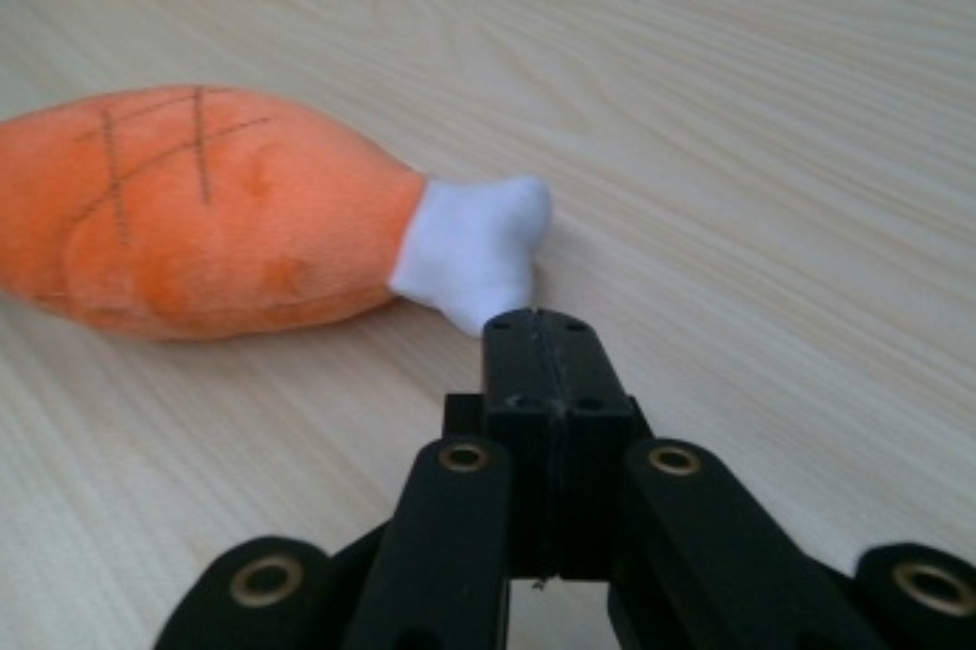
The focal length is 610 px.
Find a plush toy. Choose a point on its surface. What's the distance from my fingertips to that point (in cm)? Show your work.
Where the fingertips would meet: pixel (519, 347), depth ≈ 11.2 cm
Plush toy: pixel (184, 212), depth ≈ 14.0 cm
Forward = object depth − fingertip depth = 14.0 − 11.2 = 2.8 cm
Right of the fingertips ≈ -7.5 cm
Down from the fingertips ≈ -2.9 cm
Total distance = √(forward² + right² + down²) = √(2.8² + (-7.5)² + (-2.9)²) = 8.5 cm
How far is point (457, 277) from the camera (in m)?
0.144
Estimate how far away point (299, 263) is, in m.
0.142
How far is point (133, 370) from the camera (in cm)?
17.1
